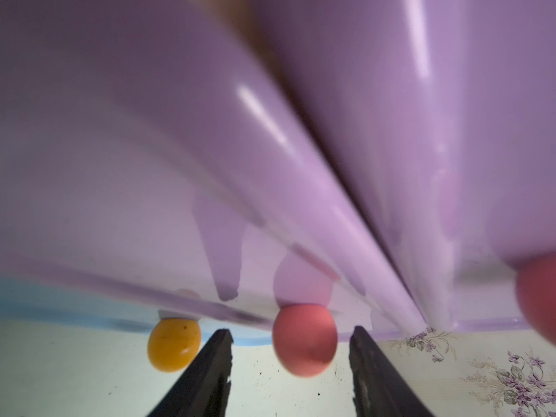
Question: What's the depth of the spot at (x=519, y=396) in this frame?
a: 47.0 cm
b: 18.2 cm
c: 29.2 cm
Answer: a

Question: Who's farther from the camera here, the spot at (x=291, y=328) or the spot at (x=105, y=354)?
a: the spot at (x=291, y=328)
b: the spot at (x=105, y=354)
Answer: b

Question: If I'm looking through this camera, how far away is the spot at (x=253, y=371)?
a: 31.0 cm
b: 21.5 cm
Answer: b

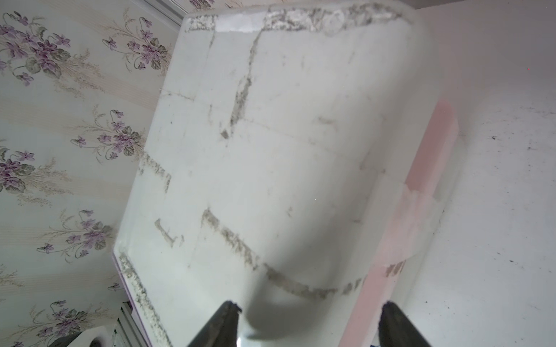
Question: What's the depth of the spot at (x=60, y=89) in this frame?
a: 55.0 cm
b: 31.9 cm
Answer: a

Question: Who's farther from the camera here, the spot at (x=63, y=260) or the spot at (x=297, y=255)?
a: the spot at (x=297, y=255)
b: the spot at (x=63, y=260)
Answer: b

Question: If I'm looking through this camera, how far away is the spot at (x=175, y=185)?
a: 16.4 cm
b: 32.2 cm
Answer: a

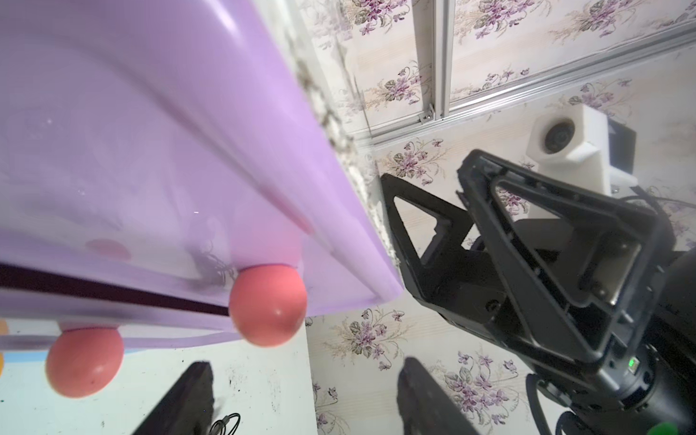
Question: What's the depth of the spot at (x=239, y=388) in this frame?
a: 59.3 cm
b: 39.0 cm
Answer: b

Question: Who's farther from the camera here, the spot at (x=419, y=260) or the spot at (x=590, y=352)?
a: the spot at (x=590, y=352)
b: the spot at (x=419, y=260)
Answer: b

Question: If I'm looking through this camera, how far away is the spot at (x=70, y=383)?
a: 104.2 cm
b: 22.0 cm
c: 47.8 cm
d: 10.1 cm
Answer: d

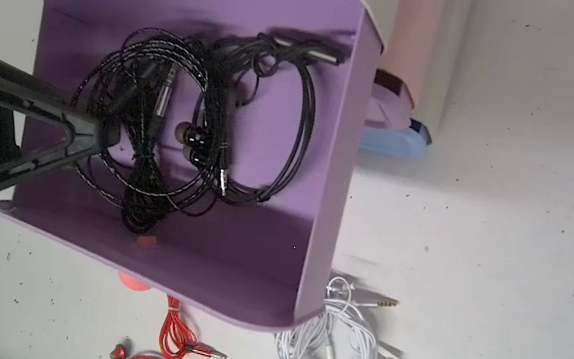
Question: What's the depth of the spot at (x=304, y=79) in this frame?
a: 23.5 cm
b: 15.2 cm
c: 36.4 cm
Answer: a

Question: Who's farther from the camera here, the spot at (x=463, y=97) or the spot at (x=80, y=131)?
a: the spot at (x=80, y=131)
b: the spot at (x=463, y=97)
Answer: b

Question: If I'm looking through this camera, how far away is the spot at (x=483, y=339)?
a: 22.1 cm
b: 67.1 cm
c: 46.3 cm
d: 32.0 cm
Answer: d

